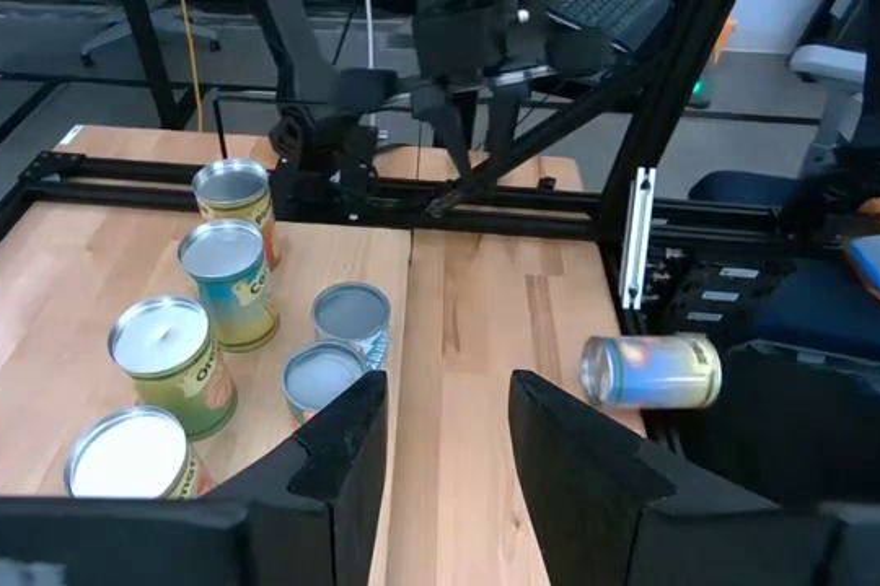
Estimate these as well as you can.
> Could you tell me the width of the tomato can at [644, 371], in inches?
That'd be about 2.4 inches.
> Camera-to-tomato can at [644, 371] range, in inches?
Roughly 17.9 inches from the viewpoint.
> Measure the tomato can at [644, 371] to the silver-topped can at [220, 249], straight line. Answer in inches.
Around 14.6 inches, point to point.
